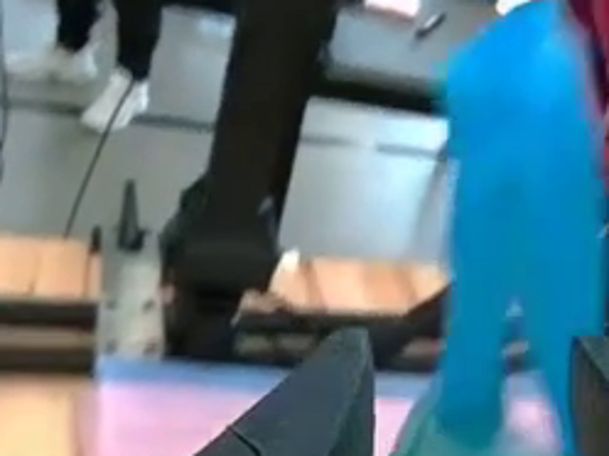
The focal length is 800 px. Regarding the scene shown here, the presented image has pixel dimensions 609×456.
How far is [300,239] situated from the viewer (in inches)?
89.82

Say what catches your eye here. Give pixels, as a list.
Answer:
- tie [519, 204]

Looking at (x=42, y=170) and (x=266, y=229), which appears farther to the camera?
(x=42, y=170)

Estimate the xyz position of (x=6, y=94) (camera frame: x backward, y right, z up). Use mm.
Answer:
(-2682, -936, 426)

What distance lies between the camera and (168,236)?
2.107 ft

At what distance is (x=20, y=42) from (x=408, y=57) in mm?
2336

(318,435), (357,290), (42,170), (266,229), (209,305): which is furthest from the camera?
(42,170)

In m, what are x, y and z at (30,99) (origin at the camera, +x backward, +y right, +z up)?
(-2.704, -0.868, 0.415)

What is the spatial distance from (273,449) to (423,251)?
2.304 meters

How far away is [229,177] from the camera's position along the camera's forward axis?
0.561m

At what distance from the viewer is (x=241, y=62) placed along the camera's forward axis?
1.648 ft

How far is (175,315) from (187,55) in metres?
2.714

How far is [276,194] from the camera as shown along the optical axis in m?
0.576

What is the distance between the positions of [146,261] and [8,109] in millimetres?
2037

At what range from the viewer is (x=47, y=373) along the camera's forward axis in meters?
0.658

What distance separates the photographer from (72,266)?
0.775 metres

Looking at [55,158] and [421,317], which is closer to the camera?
[421,317]

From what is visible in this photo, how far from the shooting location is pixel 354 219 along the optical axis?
2427mm
